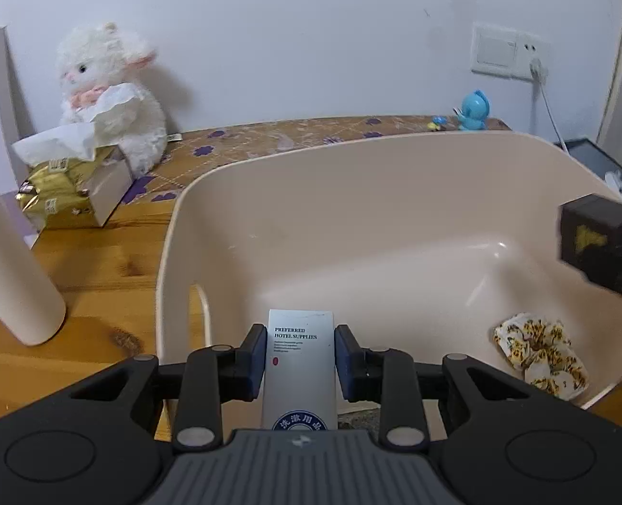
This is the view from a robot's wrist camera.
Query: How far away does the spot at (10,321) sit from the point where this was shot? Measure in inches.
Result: Approximately 9 inches.
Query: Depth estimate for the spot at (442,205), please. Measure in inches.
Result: The camera is 11 inches from the spot at (442,205).
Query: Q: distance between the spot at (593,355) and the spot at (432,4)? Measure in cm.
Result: The distance is about 52 centimeters.
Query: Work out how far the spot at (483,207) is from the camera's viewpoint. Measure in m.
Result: The camera is 0.30 meters from the spot at (483,207).
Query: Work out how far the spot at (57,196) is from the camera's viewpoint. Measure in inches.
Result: Estimated at 14 inches.
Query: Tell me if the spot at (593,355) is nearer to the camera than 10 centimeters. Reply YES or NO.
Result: NO
